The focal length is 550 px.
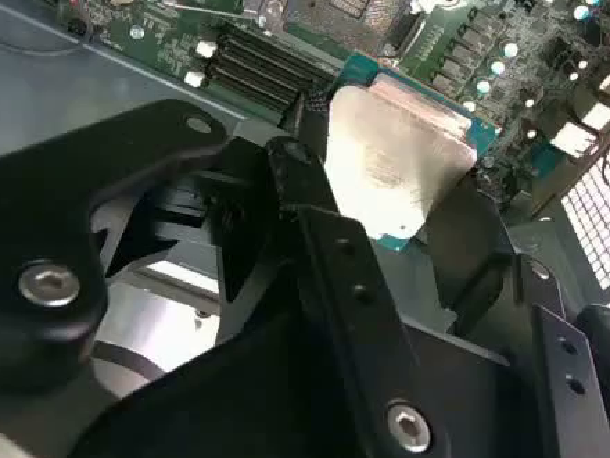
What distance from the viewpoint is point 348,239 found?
0.087m

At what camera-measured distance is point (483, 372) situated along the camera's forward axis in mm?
84

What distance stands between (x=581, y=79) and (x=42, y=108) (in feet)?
0.955

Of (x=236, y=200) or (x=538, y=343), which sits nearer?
(x=538, y=343)

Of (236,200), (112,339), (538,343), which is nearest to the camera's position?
(538,343)

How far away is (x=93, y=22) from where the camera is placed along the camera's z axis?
31.5cm

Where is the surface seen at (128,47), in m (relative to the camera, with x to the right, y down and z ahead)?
(-0.103, -0.106, 0.323)

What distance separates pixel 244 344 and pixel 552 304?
6.3 centimetres

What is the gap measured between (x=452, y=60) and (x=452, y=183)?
184mm

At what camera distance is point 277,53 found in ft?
1.030

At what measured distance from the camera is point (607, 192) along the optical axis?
28.2cm

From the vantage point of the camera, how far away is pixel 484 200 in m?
0.136

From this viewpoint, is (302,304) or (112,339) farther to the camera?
(112,339)

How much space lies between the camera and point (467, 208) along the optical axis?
139 millimetres

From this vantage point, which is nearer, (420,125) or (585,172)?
(420,125)

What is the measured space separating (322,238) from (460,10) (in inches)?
9.85

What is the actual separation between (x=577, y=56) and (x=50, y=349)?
0.316 m

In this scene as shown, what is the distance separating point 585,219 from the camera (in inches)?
11.51

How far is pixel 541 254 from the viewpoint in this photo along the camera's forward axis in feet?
0.966

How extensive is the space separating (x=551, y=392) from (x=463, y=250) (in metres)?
0.058

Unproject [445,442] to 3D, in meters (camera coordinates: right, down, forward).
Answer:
(0.016, 0.024, 0.063)

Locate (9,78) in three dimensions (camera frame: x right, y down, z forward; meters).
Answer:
(-0.142, -0.073, 0.270)

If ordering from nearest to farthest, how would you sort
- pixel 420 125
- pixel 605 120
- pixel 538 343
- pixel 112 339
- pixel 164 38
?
pixel 538 343 → pixel 420 125 → pixel 605 120 → pixel 164 38 → pixel 112 339
